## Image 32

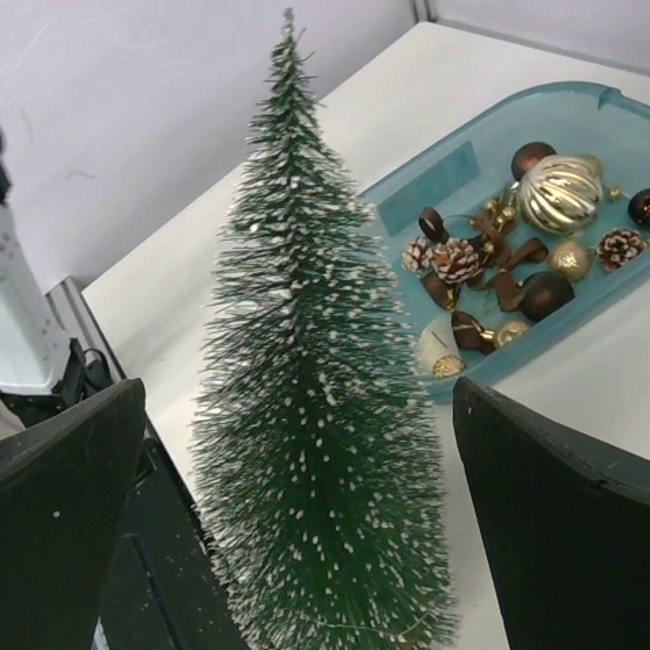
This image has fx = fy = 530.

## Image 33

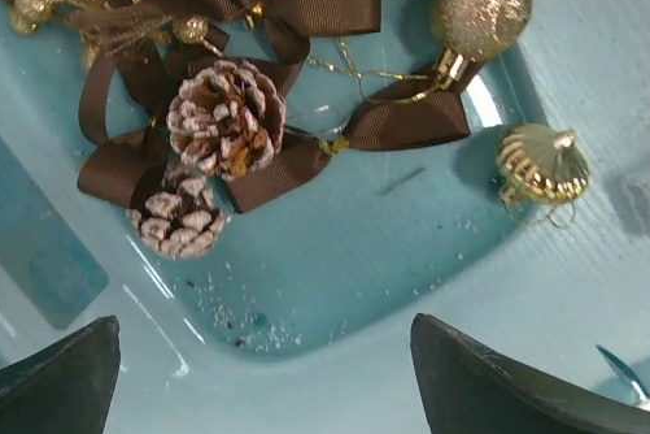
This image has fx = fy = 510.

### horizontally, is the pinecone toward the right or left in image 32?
Right

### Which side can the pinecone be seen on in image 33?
Left

